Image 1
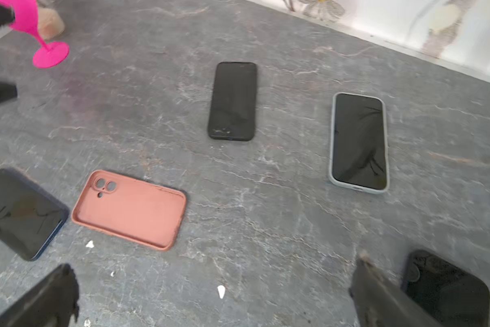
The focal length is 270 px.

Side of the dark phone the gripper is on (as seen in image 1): right
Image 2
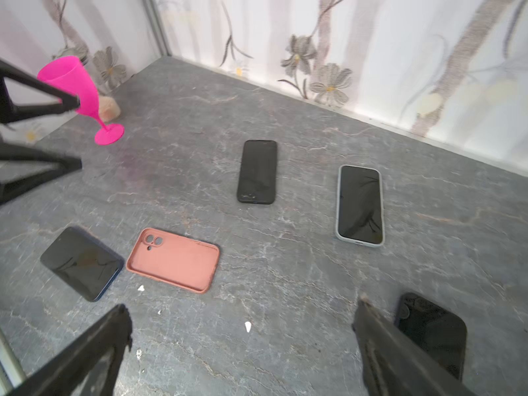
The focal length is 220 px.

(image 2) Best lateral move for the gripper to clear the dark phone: right.
